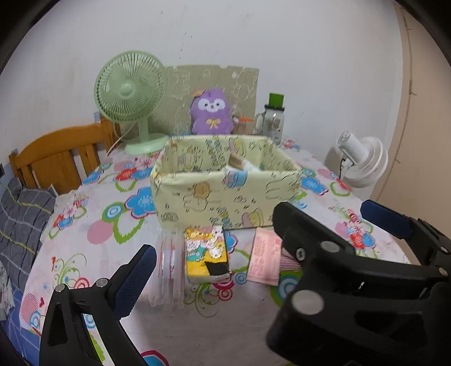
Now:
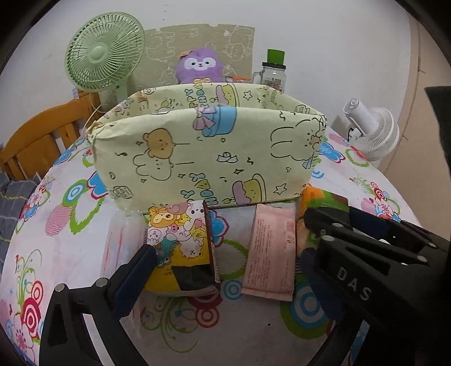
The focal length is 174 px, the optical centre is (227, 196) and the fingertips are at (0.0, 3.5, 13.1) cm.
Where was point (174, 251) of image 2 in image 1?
[205, 253]
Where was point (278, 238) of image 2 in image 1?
[269, 248]
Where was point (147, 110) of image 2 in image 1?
[176, 153]
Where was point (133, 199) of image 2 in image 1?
[177, 222]
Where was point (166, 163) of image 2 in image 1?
[203, 201]
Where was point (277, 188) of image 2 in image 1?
[270, 217]
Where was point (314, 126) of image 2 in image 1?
[293, 179]
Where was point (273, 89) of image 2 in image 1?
[271, 142]
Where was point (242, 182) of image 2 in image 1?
[248, 213]
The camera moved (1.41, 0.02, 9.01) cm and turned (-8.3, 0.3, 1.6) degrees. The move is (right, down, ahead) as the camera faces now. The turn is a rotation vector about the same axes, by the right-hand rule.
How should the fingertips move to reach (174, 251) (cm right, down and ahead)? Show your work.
Same point in image 1: (205, 253)
Lens distortion: too large to triangulate
Depth: about 11.2 cm
Right of the camera: about -3.6 cm
Down from the camera: about 3.8 cm
From the fingertips = (right, down, depth) - fingertips = (-3.6, 3.8, 11.2) - (0.0, 3.5, 13.1) = (-3.6, 0.3, -1.9) cm
Between the fingers? maybe
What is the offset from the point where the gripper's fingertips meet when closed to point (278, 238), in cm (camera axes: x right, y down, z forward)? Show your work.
Same point in image 1: (269, 248)
Lens distortion: too large to triangulate
Depth: about 13.8 cm
Right of the camera: about 4.3 cm
Down from the camera: about 3.5 cm
From the fingertips = (right, down, depth) - fingertips = (4.3, 3.5, 13.8) - (0.0, 3.5, 13.1) = (4.3, 0.0, 0.7) cm
Between the fingers? maybe
